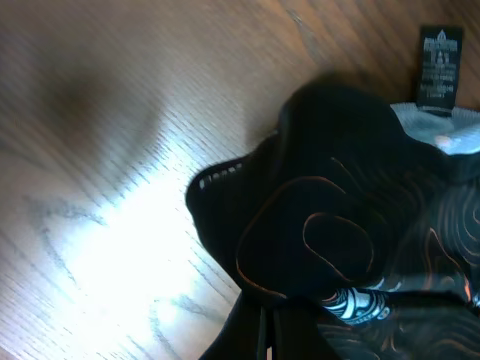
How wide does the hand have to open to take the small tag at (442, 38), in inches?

1.0 inches

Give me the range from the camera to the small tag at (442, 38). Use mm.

218 millimeters

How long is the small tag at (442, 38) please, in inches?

2.3 inches

